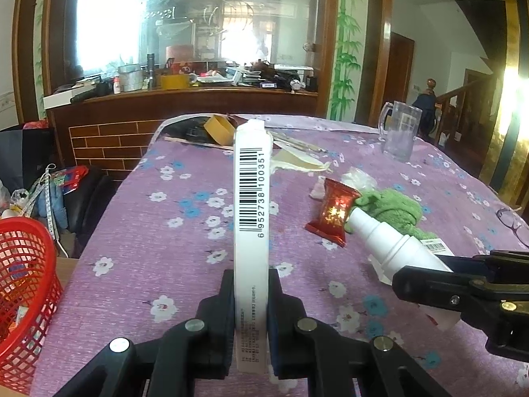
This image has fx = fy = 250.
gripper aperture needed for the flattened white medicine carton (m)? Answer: Approximately 0.014 meters.
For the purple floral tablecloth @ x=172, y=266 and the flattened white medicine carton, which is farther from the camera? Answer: The purple floral tablecloth.
